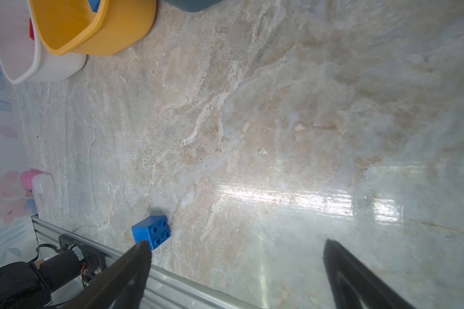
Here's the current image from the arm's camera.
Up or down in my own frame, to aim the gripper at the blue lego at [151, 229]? In the gripper's own frame, the vertical direction toward the blue lego at [151, 229] is down.
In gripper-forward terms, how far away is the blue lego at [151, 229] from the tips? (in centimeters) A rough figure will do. The along-axis distance from the fingertips to the blue lego at [151, 229] works out to 12cm.
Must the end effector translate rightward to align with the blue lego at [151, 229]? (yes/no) no
